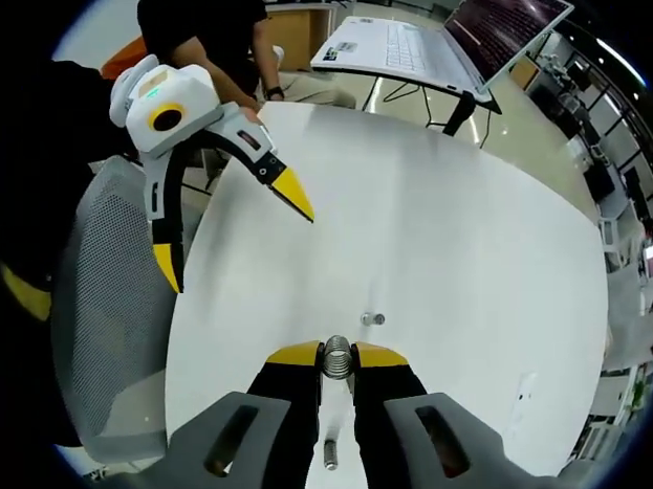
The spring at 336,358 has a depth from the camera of 4.1in.
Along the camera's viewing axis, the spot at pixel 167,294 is 10.8in out.
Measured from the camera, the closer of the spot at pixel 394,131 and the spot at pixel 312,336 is the spot at pixel 312,336.
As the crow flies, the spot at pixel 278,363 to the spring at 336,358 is 1.3in.
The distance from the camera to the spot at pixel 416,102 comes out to 56.3in.
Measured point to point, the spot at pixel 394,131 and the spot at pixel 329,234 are 9.4in apart.
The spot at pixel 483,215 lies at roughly 12.1in from the camera.
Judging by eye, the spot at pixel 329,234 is 11.5in from the camera.
